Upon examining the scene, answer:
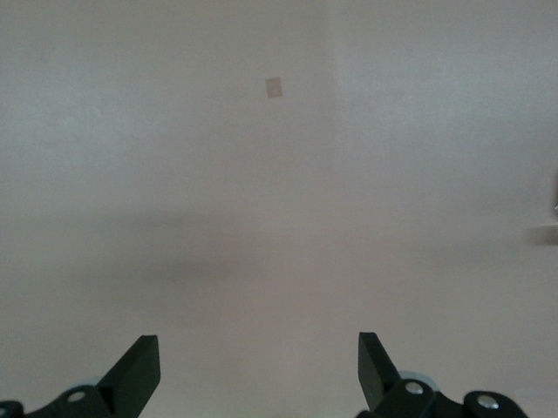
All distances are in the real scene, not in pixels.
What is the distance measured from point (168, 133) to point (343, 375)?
0.53 meters

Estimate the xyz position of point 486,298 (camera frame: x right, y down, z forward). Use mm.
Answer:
(364, 152, 594)

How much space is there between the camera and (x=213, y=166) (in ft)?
1.85

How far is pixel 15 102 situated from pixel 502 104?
2.609ft

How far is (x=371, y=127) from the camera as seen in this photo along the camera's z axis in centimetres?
54.9

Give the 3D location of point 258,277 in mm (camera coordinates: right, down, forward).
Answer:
(-41, 114, 596)

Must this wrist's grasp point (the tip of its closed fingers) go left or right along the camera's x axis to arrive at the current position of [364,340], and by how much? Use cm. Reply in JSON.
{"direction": "right", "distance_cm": 4.7}

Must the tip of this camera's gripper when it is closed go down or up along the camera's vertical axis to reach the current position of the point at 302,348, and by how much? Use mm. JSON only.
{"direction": "down", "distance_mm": 187}

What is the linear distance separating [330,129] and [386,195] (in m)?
0.15

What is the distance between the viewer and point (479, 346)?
1.999ft

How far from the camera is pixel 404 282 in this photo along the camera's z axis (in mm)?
592

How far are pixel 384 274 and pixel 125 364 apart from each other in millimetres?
525

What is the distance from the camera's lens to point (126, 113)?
0.55 m

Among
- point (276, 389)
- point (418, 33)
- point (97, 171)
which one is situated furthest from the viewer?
point (276, 389)

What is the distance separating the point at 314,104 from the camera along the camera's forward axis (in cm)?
54.5

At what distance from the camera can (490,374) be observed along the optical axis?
0.62m

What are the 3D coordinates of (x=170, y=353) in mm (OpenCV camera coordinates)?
(-207, 262, 626)

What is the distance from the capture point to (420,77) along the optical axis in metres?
0.53

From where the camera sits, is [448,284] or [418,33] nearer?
[418,33]

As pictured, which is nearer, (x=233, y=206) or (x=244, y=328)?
(x=233, y=206)

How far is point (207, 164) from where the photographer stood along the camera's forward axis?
0.56 metres

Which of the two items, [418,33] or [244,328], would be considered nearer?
[418,33]

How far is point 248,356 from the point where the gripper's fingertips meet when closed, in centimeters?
50.5

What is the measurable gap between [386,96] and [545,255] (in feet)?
1.28

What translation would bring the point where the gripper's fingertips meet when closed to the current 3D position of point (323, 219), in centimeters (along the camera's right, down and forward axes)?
(8.2, -5.0, 41.2)

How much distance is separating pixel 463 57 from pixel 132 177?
572 millimetres

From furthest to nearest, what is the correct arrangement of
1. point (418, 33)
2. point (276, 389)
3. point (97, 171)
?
point (276, 389) > point (97, 171) > point (418, 33)
